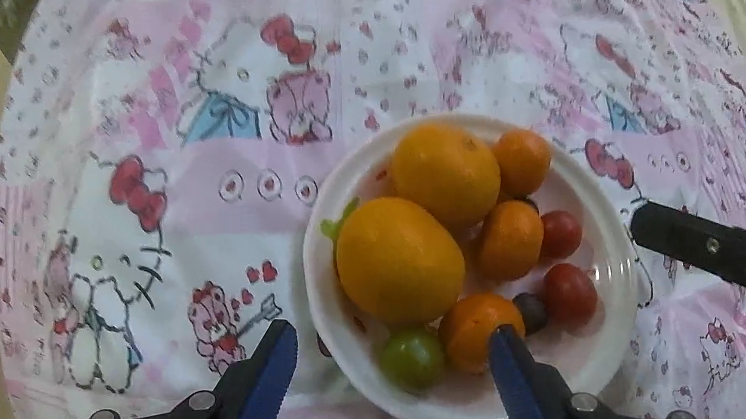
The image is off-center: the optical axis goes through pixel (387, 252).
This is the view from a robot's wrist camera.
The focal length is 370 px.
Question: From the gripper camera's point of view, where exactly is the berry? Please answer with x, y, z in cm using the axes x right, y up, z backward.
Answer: (7.8, -4.3, -19.0)

